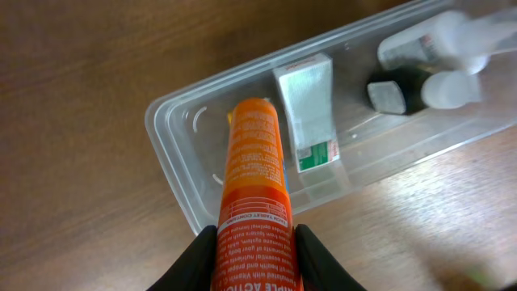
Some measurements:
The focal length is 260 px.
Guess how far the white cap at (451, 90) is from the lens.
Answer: Its depth is about 8 in.
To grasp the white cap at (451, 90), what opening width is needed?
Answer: I'd estimate 1 in.
